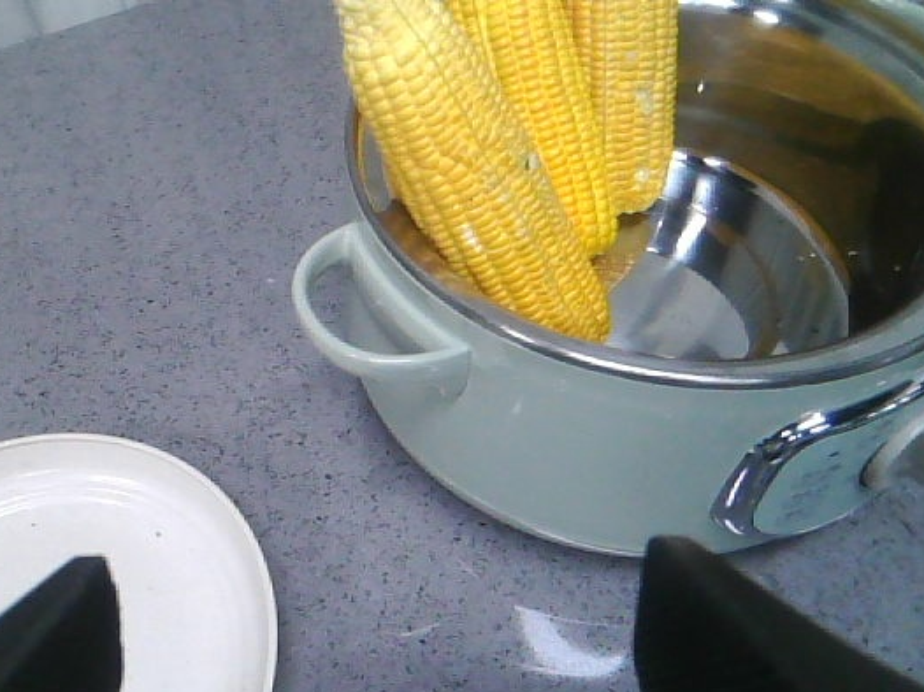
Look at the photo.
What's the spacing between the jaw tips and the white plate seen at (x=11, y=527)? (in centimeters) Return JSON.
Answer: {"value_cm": 29.8}
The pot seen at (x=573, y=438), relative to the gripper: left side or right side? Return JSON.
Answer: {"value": "right"}
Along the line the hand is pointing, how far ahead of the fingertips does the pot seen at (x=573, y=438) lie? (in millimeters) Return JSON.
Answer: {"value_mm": 159}
